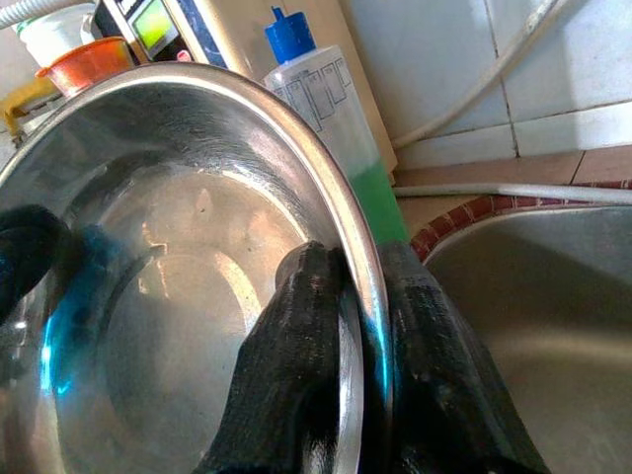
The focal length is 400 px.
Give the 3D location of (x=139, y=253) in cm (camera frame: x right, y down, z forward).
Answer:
(-6.9, 0.9, 15.4)

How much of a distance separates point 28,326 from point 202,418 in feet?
0.273

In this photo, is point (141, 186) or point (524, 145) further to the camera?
point (524, 145)

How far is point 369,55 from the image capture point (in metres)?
0.426

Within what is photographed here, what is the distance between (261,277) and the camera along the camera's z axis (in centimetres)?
12.5

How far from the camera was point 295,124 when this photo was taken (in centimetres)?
8.6

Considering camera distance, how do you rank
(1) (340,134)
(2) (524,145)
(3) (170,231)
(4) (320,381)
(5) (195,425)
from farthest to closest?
(2) (524,145) → (1) (340,134) → (3) (170,231) → (5) (195,425) → (4) (320,381)

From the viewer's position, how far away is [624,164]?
30.8cm

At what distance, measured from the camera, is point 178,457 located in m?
0.129

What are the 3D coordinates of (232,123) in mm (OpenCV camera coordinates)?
(-23, -30, 110)

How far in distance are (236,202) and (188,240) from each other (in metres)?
0.027

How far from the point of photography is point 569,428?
12.22 inches

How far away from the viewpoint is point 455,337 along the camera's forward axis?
0.062 m

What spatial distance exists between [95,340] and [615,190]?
0.336 m

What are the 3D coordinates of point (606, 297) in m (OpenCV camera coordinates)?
(0.234, 0.055, 0.317)

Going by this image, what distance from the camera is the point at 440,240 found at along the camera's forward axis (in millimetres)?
339

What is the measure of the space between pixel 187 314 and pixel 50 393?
0.066 metres

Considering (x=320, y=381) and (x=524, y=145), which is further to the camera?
(x=524, y=145)

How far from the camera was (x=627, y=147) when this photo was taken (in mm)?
325

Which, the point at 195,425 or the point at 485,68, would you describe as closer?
the point at 195,425

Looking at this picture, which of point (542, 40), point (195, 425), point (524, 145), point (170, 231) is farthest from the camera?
point (524, 145)

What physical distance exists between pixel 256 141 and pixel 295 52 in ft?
0.624

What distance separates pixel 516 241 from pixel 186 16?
31.9 cm
